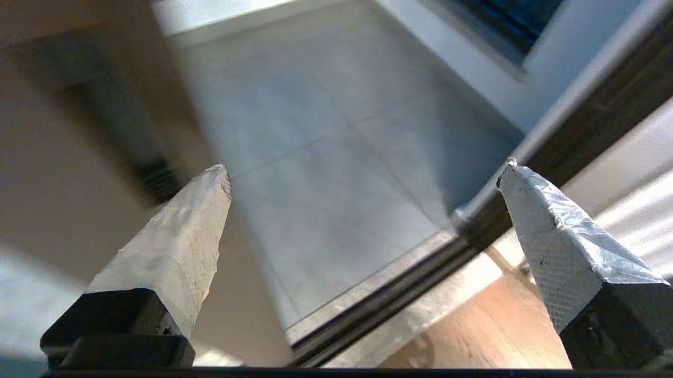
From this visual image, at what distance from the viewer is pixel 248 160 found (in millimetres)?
1329

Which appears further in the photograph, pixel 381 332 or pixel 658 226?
pixel 381 332

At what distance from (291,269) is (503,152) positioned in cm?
100.8

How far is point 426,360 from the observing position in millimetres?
1004

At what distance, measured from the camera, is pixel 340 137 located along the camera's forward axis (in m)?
1.43

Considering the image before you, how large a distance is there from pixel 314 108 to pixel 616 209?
1105 millimetres

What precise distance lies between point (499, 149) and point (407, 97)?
1.519ft

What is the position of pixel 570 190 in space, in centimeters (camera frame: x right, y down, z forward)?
(57.8, -0.1, 83.2)

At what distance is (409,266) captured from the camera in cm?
117.2

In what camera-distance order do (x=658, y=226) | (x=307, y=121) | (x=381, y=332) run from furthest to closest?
(x=307, y=121) > (x=381, y=332) > (x=658, y=226)

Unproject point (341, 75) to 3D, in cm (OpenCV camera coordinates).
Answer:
(2.6, -54.6, 159.9)

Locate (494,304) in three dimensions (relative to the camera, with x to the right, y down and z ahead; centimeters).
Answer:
(51.9, 37.0, 110.7)

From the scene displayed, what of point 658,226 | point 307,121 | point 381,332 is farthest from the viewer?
point 307,121

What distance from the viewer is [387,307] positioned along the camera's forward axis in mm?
1072

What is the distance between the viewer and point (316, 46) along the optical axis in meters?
1.68

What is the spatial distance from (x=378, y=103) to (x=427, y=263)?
2.466 feet

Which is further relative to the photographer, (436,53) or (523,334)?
(436,53)

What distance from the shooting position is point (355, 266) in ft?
3.83

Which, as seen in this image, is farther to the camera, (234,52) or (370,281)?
(234,52)

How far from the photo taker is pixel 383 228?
1.24 m

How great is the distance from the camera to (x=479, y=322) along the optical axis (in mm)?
1078

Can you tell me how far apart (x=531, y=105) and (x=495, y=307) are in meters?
0.79

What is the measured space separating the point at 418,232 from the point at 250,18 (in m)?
1.29
